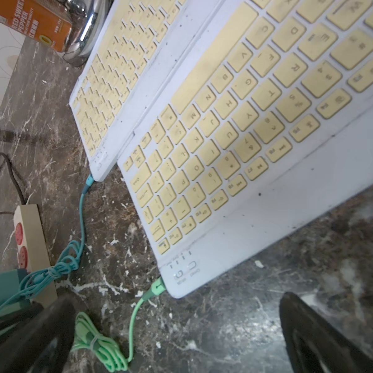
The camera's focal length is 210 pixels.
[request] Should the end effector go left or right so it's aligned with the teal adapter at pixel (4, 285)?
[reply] To line up with the teal adapter at pixel (4, 285), the gripper must shift left.
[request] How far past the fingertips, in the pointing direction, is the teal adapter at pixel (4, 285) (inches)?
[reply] In the pointing direction, the distance still to close between the jaws and the teal adapter at pixel (4, 285) is 5.6 in.
